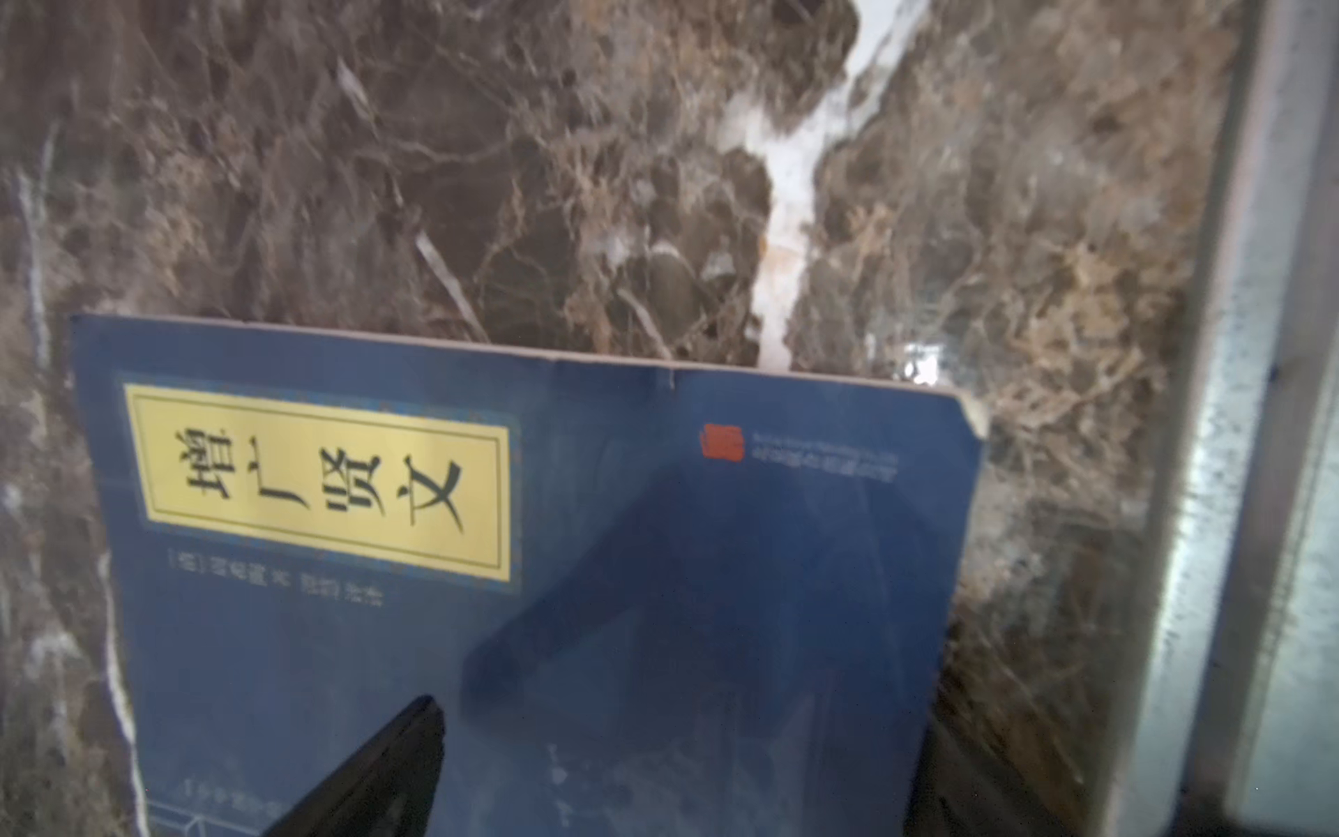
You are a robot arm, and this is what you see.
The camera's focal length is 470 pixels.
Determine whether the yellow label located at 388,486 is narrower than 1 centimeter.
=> No
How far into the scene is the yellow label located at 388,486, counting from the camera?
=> 9.7 centimeters
